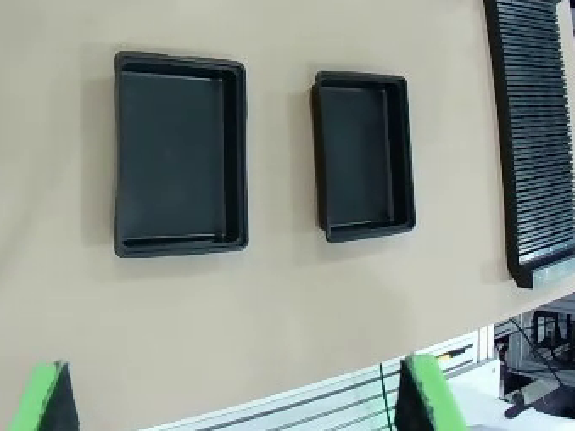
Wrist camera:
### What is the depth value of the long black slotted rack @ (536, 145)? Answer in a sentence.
I'd estimate 90.1 centimeters.

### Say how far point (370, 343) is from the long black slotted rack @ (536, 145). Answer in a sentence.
It comes to 42.0 centimeters.

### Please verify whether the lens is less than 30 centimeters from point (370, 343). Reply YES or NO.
NO

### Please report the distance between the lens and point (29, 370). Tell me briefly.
Looks like 52.3 centimeters.

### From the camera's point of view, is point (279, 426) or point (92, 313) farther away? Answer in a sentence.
Point (279, 426) is deeper.

